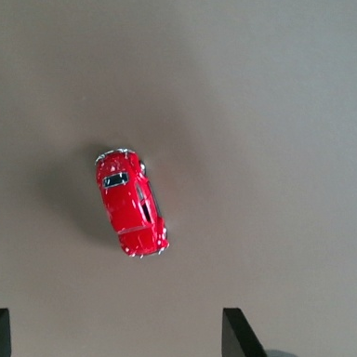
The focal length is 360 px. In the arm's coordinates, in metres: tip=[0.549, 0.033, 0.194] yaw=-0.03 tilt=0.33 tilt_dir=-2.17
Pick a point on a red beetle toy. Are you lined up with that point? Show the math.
Red beetle toy: pixel (132, 202)
Spot straight below the gripper: (166, 168)
Gap right in the picture ~ -0.025 m
Gap up in the picture ~ -0.016 m
Picture right, in the arm's axes = (cos(yaw), sin(yaw)) = (cos(-0.03), sin(-0.03)) = (1.000, -0.030)
Picture up, in the arm's axes = (-sin(yaw), cos(yaw)) = (0.030, 1.000)
Move = gap right * picture right + gap up * picture up = -0.025 * (1.000, -0.030) + (-0.016) * (0.030, 1.000) = (-0.025, -0.015) m
Target = tip + move = (0.549, 0.033) + (-0.025, -0.015) = (0.524, 0.018) m
Length of the move = sqrt((-0.025)**2 + (-0.015)**2) = 0.029 m
Lined up (within 0.02 m)? 0.029 >= 0.02, so no
